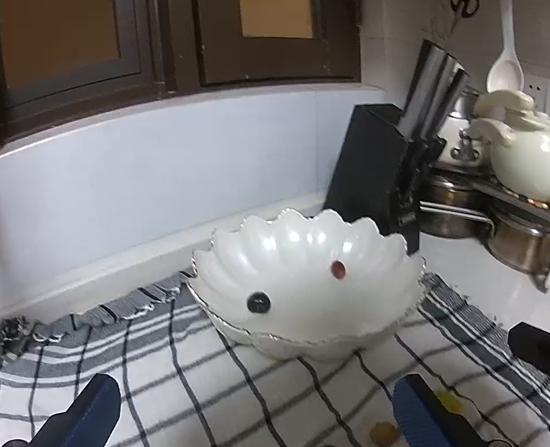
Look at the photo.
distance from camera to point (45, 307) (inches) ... 15.7
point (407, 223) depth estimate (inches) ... 20.1
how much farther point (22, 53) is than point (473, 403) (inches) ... 5.0
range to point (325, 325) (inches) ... 15.5
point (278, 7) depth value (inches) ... 21.9
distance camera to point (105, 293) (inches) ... 17.6
